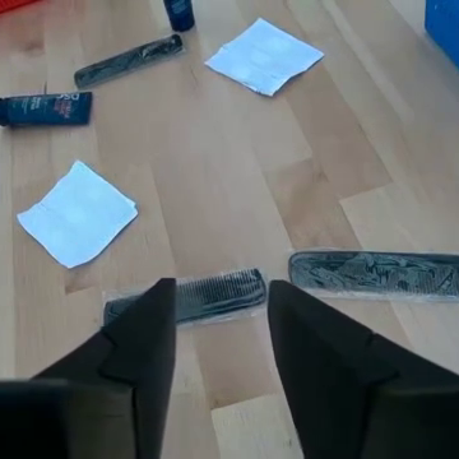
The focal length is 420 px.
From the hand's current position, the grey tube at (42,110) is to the left.
